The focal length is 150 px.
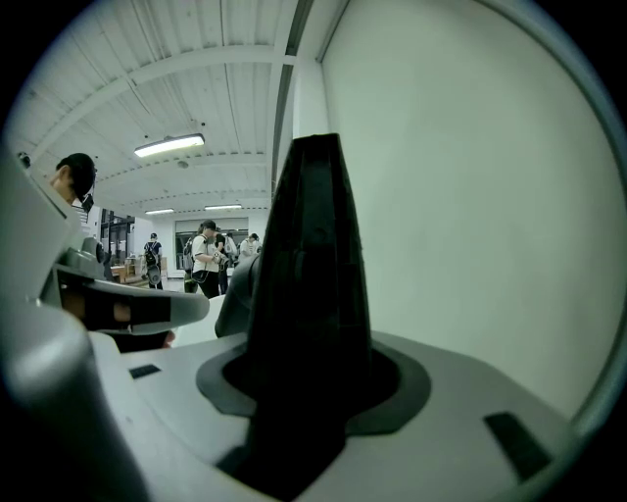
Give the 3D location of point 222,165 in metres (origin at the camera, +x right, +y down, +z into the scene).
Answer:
(-1.747, -1.689, 2.307)

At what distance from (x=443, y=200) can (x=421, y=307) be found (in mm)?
219

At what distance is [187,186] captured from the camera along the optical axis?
10.108 feet

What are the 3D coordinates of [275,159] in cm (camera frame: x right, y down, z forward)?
(-73.0, -177.7, 245.7)

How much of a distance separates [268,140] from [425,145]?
2.391m

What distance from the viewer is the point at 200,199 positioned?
3.864 meters

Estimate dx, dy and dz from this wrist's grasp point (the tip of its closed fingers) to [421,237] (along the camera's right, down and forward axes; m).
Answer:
(0.231, -0.087, 0.163)

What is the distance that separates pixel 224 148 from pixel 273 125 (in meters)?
1.170

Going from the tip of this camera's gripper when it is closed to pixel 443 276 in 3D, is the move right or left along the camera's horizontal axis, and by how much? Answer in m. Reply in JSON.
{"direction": "right", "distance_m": 0.246}

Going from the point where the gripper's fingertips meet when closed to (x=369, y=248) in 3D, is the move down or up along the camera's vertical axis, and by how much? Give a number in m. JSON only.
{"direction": "up", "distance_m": 0.070}

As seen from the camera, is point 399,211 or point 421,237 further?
point 399,211

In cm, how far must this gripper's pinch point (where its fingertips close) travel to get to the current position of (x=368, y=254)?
38.9

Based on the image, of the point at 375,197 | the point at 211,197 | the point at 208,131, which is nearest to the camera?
the point at 375,197

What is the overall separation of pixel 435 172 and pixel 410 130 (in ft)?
0.430

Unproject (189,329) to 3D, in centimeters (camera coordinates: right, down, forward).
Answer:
(-76.7, 46.7, 68.7)

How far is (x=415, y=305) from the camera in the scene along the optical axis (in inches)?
11.02

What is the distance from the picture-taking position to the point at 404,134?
0.886 ft

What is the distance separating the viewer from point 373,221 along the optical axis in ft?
1.386

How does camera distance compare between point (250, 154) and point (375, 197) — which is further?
point (250, 154)

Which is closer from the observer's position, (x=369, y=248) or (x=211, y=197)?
(x=369, y=248)

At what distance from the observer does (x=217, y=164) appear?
2240mm

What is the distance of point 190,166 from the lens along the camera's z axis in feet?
6.852

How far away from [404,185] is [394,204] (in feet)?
0.172

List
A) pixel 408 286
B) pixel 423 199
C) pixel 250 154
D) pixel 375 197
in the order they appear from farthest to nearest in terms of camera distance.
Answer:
pixel 250 154 > pixel 375 197 > pixel 408 286 > pixel 423 199

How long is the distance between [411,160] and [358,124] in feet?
1.078

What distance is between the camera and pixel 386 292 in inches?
14.67

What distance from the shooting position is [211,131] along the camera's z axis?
159.8 centimetres
